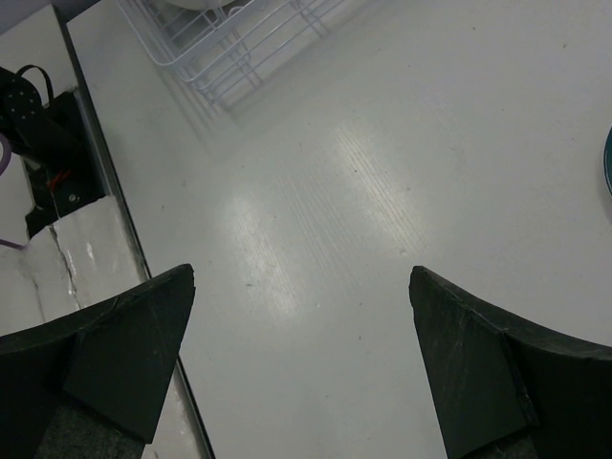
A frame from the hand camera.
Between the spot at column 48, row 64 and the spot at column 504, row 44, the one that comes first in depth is the spot at column 504, row 44.
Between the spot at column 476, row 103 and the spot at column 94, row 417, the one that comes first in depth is the spot at column 94, row 417.
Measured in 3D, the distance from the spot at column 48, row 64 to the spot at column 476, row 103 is 64.5 centimetres.
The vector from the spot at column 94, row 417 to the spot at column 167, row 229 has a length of 41.5 centimetres.
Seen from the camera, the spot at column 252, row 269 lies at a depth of 43.3 centimetres.
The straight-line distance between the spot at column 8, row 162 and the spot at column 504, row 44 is 58.2 centimetres.
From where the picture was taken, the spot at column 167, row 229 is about 47.3 centimetres away.
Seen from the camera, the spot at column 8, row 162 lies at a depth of 41.9 centimetres.
